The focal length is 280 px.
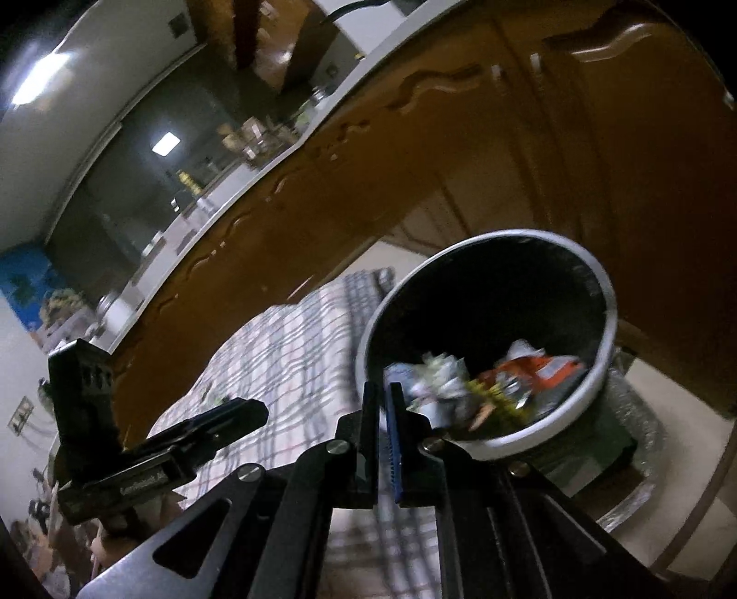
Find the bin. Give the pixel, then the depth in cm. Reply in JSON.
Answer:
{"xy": [594, 383], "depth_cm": 11.4}

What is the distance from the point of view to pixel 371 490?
72mm

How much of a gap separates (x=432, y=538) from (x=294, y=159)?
1.628 meters

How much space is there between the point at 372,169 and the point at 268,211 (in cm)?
74.7

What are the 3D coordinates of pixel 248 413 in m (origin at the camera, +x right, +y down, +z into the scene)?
(-0.079, 0.060, 0.158)

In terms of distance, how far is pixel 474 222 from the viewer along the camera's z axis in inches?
27.43

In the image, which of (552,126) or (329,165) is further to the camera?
(329,165)

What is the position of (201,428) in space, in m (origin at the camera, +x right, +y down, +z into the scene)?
(-0.102, 0.065, 0.135)

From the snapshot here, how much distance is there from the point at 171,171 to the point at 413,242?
1921 mm

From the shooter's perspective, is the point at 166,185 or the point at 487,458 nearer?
the point at 487,458

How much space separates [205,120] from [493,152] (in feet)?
7.238

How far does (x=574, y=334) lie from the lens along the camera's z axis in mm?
216

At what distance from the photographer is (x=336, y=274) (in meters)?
1.698

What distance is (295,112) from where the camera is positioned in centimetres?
147.7

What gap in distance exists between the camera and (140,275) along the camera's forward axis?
64.44 inches

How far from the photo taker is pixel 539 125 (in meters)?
0.298

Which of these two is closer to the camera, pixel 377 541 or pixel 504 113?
pixel 377 541

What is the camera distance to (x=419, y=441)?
0.088 metres

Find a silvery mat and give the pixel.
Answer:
[640, 415]
